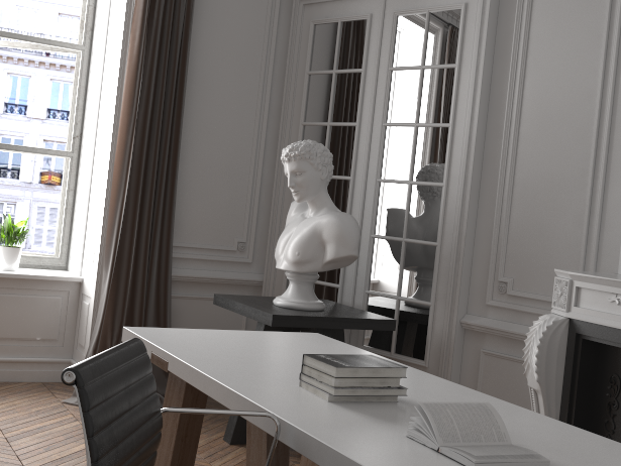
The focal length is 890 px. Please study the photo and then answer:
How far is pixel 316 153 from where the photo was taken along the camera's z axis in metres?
4.82

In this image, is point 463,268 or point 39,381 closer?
point 463,268

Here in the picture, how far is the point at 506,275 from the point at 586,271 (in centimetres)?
62

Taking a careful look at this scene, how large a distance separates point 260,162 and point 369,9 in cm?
125

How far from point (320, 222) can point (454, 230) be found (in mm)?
745

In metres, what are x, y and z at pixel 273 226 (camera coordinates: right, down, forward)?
(-0.25, -0.04, 5.92)

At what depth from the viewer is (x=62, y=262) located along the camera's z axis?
6.03 m

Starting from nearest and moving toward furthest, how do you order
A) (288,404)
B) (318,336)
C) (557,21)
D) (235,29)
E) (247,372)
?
(288,404), (247,372), (318,336), (557,21), (235,29)

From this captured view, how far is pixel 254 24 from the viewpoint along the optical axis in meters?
5.87

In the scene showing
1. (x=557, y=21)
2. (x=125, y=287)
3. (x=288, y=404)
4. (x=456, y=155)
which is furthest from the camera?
(x=125, y=287)

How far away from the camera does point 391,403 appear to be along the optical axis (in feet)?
8.81

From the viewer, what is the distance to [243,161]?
591 centimetres

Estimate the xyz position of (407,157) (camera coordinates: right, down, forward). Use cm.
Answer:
(56, -44, 517)

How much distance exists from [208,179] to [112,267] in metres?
0.89

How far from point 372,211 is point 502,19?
4.33 ft

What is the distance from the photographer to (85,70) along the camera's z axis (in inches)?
236

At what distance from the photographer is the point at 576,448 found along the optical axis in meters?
2.40

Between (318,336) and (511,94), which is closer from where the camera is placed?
(318,336)

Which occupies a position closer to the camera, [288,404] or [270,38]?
[288,404]

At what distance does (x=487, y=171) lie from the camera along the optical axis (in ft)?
15.9

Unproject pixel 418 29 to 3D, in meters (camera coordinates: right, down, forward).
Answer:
(0.63, -1.18, 5.17)

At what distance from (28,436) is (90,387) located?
289cm

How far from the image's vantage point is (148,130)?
5.49m
